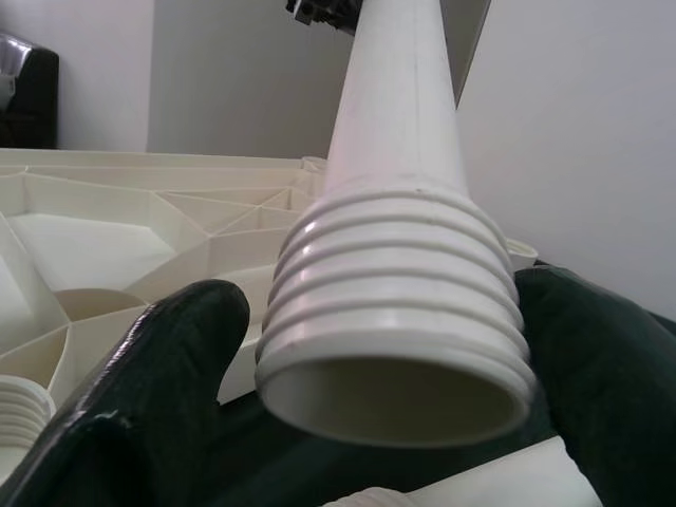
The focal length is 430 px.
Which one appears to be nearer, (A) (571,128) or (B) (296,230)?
(B) (296,230)

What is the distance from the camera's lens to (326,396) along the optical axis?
0.081m

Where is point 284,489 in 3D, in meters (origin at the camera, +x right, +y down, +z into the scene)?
(-0.019, 0.087, 0.152)

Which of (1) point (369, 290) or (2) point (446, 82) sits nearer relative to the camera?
(1) point (369, 290)

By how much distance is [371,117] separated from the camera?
99 mm

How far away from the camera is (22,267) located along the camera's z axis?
18.0 centimetres

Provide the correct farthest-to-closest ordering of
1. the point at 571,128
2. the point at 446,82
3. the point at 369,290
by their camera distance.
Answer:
the point at 571,128, the point at 446,82, the point at 369,290

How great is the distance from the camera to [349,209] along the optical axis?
2.77 inches

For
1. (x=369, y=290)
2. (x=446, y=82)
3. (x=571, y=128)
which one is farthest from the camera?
(x=571, y=128)

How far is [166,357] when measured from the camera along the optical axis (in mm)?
66

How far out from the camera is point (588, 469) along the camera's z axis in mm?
69

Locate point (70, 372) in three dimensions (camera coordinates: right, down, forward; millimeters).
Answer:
(-88, 41, 140)

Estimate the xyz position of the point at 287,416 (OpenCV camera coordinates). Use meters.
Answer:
(-0.009, 0.031, 0.077)

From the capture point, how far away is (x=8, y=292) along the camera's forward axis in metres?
0.167

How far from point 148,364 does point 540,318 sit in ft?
0.227

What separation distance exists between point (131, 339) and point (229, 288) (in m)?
0.026

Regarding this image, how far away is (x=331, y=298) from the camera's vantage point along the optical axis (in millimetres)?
62

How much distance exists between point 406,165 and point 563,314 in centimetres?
4.0

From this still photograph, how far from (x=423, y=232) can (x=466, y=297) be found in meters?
0.012

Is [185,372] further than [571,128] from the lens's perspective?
No

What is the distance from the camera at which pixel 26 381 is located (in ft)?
0.396

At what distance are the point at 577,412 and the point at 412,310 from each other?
0.035 metres

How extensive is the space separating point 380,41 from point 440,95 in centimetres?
3.2
